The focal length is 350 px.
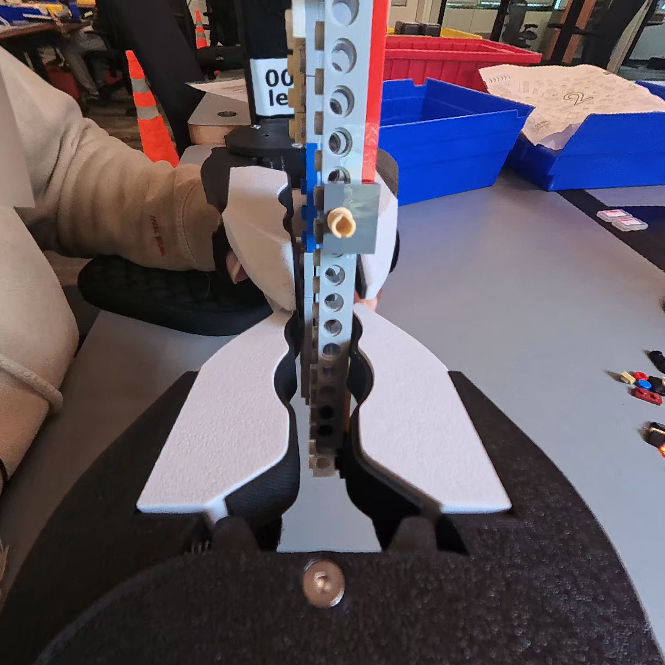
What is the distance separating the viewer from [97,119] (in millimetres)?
3272

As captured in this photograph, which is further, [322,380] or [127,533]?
[322,380]

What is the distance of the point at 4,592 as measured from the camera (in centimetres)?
15.9

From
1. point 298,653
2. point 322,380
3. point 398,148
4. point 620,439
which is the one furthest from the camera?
point 398,148

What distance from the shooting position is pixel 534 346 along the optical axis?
294 millimetres

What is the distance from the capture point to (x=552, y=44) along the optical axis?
177.25 inches

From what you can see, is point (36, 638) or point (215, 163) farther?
point (215, 163)

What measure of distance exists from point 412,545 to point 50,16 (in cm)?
479.8

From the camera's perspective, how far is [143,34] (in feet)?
2.647

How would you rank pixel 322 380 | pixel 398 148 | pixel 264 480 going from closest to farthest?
pixel 264 480 < pixel 322 380 < pixel 398 148

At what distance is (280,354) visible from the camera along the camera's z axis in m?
0.100

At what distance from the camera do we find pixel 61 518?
0.060 m

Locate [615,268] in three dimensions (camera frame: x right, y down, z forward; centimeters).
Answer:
(30.0, -6.7, 38.5)

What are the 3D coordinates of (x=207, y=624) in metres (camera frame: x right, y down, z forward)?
(-0.016, 0.038, 0.045)

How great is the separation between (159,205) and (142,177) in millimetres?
34

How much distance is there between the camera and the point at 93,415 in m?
0.226

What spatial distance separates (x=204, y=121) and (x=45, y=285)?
1.711ft

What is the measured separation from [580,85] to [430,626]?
31.15 inches

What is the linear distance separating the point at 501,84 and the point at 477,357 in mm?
550

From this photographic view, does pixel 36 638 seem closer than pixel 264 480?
Yes

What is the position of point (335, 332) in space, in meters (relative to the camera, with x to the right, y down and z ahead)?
(0.001, 0.000, 0.110)

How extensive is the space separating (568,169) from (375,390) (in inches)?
22.69

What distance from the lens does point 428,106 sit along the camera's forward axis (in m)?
0.604
